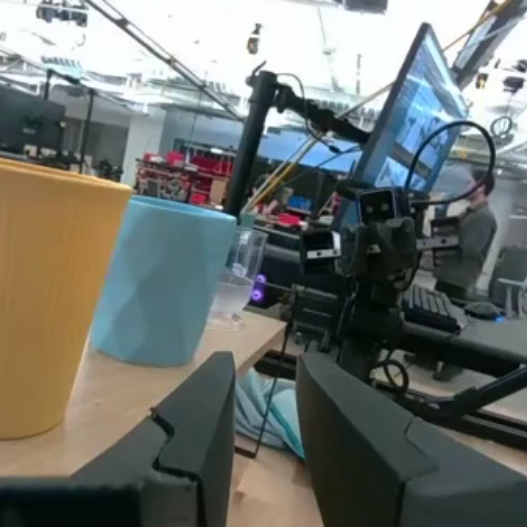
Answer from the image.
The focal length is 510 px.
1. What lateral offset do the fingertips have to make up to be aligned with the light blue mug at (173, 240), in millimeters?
That's 37mm to the left.
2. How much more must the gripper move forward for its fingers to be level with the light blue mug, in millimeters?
Approximately 180mm.
